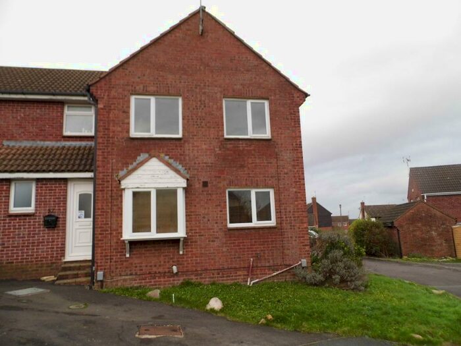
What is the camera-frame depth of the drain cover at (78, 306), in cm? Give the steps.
Edge pixels: (68, 307), (87, 305)
Actual size parallel to the image plane: about 33.9 cm
Apparent size = sqrt((87 - 68)^2 + (307 - 305)^2) = 19 px
Focal length: about 330 px
Depth = focal length * actual size / apparent size = 330 * 33.9 / 19 = 588.8 cm
